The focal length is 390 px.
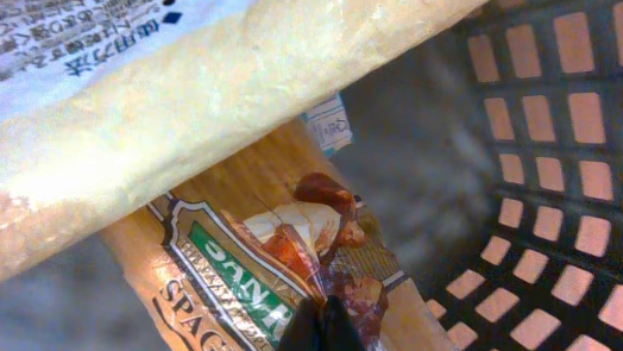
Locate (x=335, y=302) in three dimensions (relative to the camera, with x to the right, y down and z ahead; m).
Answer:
(0.006, 0.030, 0.090)

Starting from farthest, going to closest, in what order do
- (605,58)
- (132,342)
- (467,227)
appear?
(467,227) → (132,342) → (605,58)

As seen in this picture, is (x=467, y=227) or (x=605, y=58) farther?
(x=467, y=227)

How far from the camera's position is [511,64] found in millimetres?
195

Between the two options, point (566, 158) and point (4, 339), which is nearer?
point (4, 339)

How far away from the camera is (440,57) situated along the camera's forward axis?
21.1cm

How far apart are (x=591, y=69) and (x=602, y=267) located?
9.4cm

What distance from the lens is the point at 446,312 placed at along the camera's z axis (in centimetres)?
20.9

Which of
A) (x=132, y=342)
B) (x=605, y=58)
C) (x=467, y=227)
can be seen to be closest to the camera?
(x=605, y=58)

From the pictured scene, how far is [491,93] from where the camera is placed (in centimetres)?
21.0

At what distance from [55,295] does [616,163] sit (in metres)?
0.257

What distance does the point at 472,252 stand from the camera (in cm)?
23.2

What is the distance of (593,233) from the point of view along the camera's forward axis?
0.187 m

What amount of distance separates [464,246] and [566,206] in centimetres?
6.0

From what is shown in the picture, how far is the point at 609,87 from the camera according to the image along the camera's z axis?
0.161 meters

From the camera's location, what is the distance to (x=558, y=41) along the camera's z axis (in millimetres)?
171

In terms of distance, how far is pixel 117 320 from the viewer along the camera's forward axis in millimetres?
178

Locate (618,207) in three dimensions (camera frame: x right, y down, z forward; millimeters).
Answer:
(148, 15, 178)

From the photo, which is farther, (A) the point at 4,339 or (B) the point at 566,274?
(B) the point at 566,274

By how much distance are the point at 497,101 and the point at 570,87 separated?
0.039 metres

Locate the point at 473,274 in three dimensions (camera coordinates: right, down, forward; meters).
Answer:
(0.094, 0.057, 0.220)

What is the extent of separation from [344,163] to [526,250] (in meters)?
0.114

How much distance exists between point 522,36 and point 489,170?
0.078 metres
